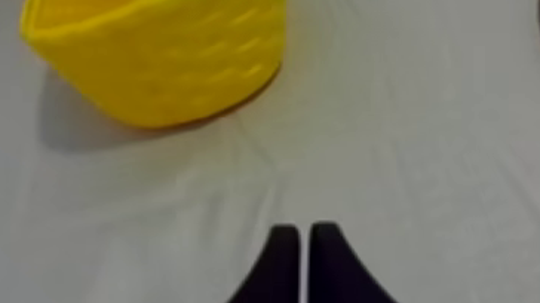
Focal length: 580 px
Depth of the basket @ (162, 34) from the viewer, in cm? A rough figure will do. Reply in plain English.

The image puts the basket @ (162, 34) at a depth of 35 cm.

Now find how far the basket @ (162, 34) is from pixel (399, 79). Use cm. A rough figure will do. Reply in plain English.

The Euclidean distance from pixel (399, 79) to the basket @ (162, 34) measures 17 cm.

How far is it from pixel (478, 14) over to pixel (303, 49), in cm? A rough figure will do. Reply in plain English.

The distance from pixel (478, 14) to pixel (303, 49) is 15 cm.

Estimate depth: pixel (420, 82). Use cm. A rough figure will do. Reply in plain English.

Relative to the camera, pixel (420, 82) sits at a depth of 40 cm.

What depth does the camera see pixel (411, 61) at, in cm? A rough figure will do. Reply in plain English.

In camera coordinates, pixel (411, 61) has a depth of 42 cm.

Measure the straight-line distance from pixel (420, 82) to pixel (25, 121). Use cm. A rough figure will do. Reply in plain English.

distance from pixel (420, 82) to pixel (25, 121) is roughly 35 cm

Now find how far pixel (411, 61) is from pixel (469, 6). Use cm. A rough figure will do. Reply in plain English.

Measured in 3D, the distance from pixel (469, 6) to pixel (411, 61) is 8 cm.

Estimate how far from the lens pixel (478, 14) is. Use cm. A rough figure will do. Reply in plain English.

Pixel (478, 14) has a depth from the camera of 43 cm.

